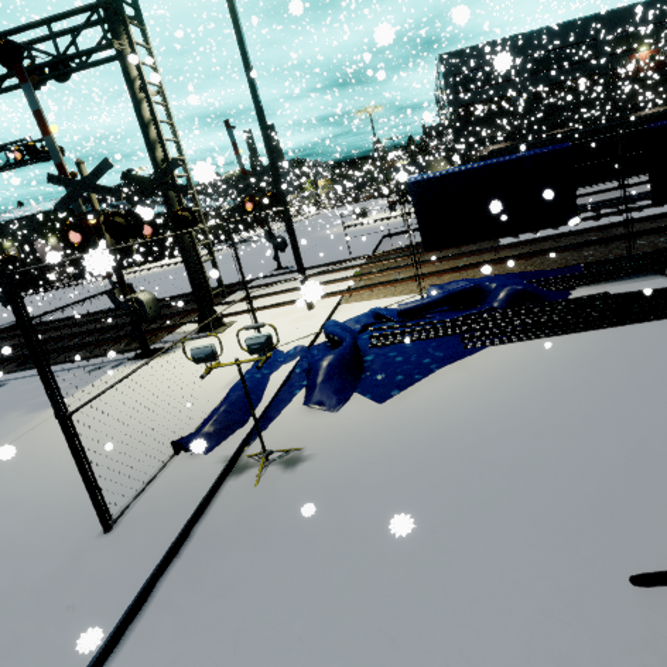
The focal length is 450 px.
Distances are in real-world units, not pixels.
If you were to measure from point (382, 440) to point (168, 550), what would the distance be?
2.65m

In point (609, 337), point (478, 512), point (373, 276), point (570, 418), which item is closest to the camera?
point (478, 512)

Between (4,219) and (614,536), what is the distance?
63.8 m

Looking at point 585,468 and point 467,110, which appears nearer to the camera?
point 585,468

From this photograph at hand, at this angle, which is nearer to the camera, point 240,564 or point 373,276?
point 240,564

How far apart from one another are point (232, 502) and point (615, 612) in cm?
400

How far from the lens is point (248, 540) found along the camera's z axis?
4.99 metres

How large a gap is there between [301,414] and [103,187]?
26.4 feet

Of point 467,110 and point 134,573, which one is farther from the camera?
point 467,110

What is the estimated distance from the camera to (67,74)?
40.7 ft

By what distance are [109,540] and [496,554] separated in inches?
160

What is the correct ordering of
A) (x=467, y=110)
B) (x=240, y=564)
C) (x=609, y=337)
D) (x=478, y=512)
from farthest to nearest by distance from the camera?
(x=467, y=110) > (x=609, y=337) > (x=240, y=564) > (x=478, y=512)

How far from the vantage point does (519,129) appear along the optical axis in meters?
45.8

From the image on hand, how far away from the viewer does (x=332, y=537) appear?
466cm

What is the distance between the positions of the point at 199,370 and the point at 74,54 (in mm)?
8649

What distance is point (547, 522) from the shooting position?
4.04 metres

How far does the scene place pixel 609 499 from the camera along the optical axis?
13.3 ft

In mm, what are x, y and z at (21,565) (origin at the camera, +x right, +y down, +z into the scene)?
(-3247, 2412, 5413)

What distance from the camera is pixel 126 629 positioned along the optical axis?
14.3ft

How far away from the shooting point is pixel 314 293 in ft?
8.95

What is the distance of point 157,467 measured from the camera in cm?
668

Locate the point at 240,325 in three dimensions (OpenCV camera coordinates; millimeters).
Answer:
(-2617, -296, 13536)

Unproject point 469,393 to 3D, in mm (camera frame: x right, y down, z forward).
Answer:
(2022, 856, 6566)
